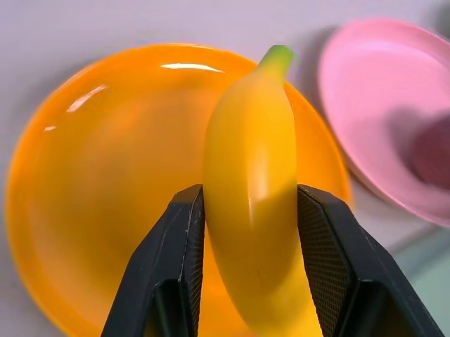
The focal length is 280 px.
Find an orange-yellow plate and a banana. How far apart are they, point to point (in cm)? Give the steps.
Orange-yellow plate: pixel (107, 150), depth ~ 17.3 cm
Banana: pixel (250, 152), depth ~ 9.1 cm
Difference across the image ~ 8.3 cm
Depth difference = 17.3 - 9.1 = 8.2 cm
Straight-line distance = sqrt(difference across the image**2 + depth difference**2) = sqrt(8.3**2 + 8.2**2) = 11.7 cm
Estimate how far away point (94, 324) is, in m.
0.13
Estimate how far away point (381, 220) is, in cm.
20.6
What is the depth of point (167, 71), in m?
0.20
